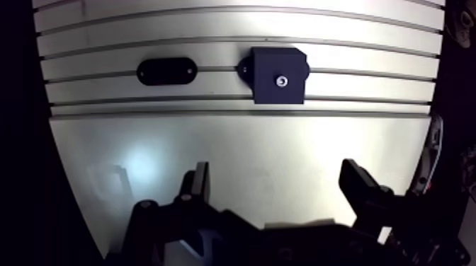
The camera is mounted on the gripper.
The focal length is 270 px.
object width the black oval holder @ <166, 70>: 4.6 centimetres
